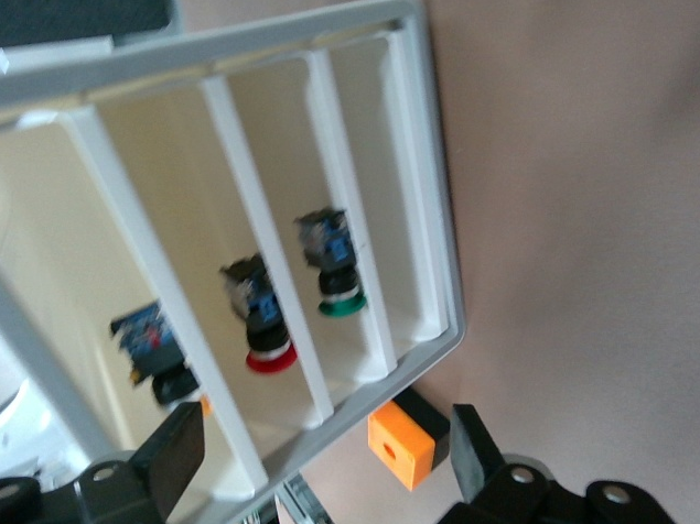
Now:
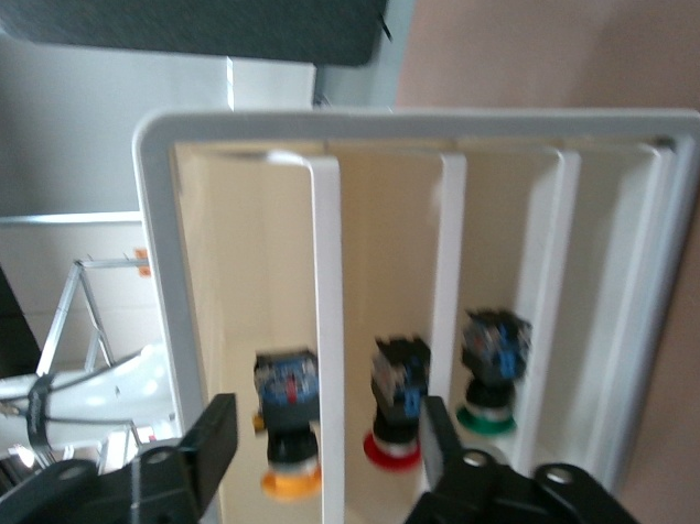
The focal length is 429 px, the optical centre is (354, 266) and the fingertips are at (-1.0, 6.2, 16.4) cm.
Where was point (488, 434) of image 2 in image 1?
[348, 313]
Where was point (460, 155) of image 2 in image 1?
[219, 77]
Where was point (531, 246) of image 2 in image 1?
[322, 143]
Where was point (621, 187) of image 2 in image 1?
[381, 70]
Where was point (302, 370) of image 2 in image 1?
[157, 317]
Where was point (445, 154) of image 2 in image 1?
[205, 79]
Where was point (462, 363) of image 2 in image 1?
[308, 266]
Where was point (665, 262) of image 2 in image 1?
[429, 124]
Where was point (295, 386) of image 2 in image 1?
[156, 333]
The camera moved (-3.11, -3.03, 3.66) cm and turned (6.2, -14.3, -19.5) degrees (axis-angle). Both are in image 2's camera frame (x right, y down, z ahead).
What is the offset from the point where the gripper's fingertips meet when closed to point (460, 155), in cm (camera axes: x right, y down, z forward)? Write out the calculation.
Same point in image 1: (219, 77)
Lens distortion: small
Without the rotation = (219, 77) rotated by (-6.2, 14.3, 19.5) degrees = (389, 120)
Disparity in x = 389 - 460 = -71 px
Pixels from centre = 389 - 354 = 35 px
Depth = (focal length * move right - pixels from centre * move ahead) / disparity = (429 * (-3.11) - 35 * 3.66) / (-71) = (-1334.19 - 128.1) / (-71) = -1462.29 / (-71) = 20.6 cm
Right of the camera = (x - centre x) * depth / focal length = (460 - 354) * 20.6 / 429 = 5.1 cm
Down from the camera = (y - centre y) * depth / focal length = (155 - 266) * 20.6 / 429 = -5.3 cm
From the fingertips = (right, down, depth) - fingertips = (5.1, -5.3, 20.6) - (-1.0, 6.2, 16.4) = (6.1, -11.5, 4.2) cm
Between the fingers? no
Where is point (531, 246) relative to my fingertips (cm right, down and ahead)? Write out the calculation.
Same point in image 1: (322, 143)
Lens distortion: small
Without the rotation = (322, 143) rotated by (-6.2, 14.3, 19.5) degrees = (463, 204)
Disparity in x = 463 - 531 = -68 px
Pixels from centre = 463 - 354 = 109 px
Depth = (focal length * move right - pixels from centre * move ahead) / disparity = (429 * (-3.11) - 109 * 3.66) / (-68) = (-1334.19 - 398.94) / (-68) = -1733.13 / (-68) = 25.5 cm
Right of the camera = (x - centre x) * depth / focal length = (531 - 354) * 25.5 / 429 = 10.5 cm
Down from the camera = (y - centre y) * depth / focal length = (246 - 266) * 25.5 / 429 = -1.2 cm
From the fingertips = (right, down, depth) - fingertips = (10.5, -1.2, 25.5) - (-1.0, 6.2, 16.4) = (11.5, -7.4, 9.1) cm
Between the fingers? no
